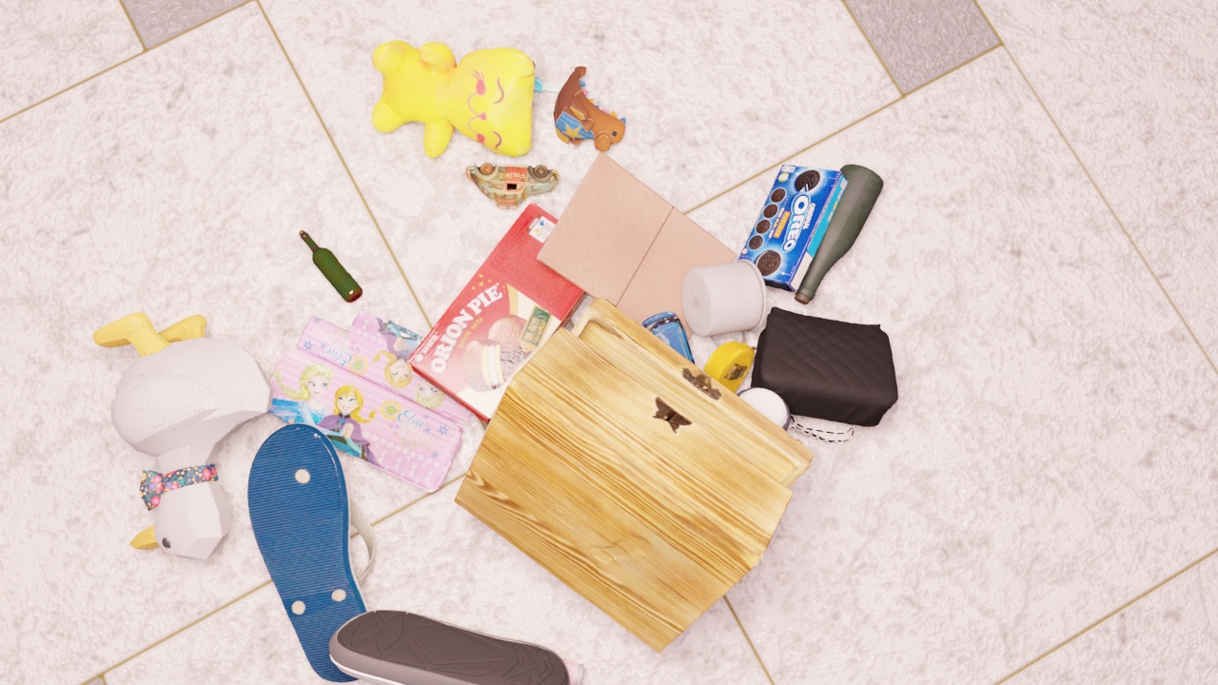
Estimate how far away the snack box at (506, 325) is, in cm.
99.9
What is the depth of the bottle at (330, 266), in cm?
103.2
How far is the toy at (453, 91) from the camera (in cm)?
103.5
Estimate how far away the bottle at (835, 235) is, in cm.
103.4
